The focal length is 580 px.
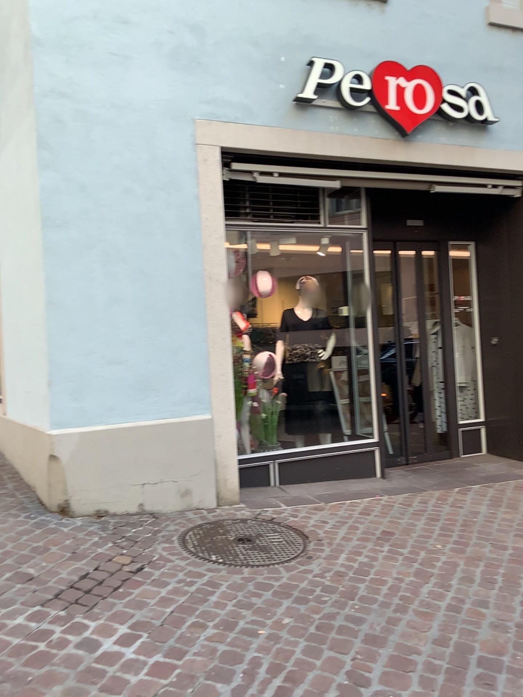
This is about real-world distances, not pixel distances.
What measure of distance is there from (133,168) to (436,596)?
3.05m

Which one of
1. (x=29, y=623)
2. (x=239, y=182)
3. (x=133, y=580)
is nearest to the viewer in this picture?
(x=29, y=623)

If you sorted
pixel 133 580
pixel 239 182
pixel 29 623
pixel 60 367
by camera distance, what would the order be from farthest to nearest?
pixel 239 182 → pixel 60 367 → pixel 133 580 → pixel 29 623

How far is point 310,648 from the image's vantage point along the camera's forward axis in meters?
2.24

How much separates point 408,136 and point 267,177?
124 cm

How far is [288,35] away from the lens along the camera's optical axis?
4246 mm

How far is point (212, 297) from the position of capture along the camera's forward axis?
13.0 ft

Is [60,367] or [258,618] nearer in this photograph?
[258,618]

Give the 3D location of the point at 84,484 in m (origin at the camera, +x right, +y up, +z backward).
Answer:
(-1.11, -0.86, -3.62)

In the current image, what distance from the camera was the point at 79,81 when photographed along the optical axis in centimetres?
368

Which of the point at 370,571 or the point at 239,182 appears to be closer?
the point at 370,571

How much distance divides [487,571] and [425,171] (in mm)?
3087

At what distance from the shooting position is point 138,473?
3740mm

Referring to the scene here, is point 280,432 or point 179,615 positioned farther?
point 280,432

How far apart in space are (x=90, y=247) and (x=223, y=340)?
107cm

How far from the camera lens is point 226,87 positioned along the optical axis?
405 centimetres

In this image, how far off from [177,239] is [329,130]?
148cm

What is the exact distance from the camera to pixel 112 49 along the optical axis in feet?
12.3

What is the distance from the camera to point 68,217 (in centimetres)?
364

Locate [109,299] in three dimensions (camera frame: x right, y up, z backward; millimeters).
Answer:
(-987, 302, -3727)

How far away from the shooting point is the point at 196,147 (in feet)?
12.9

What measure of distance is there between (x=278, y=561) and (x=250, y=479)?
151cm

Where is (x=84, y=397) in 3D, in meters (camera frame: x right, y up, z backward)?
(-1.12, -0.32, -3.66)
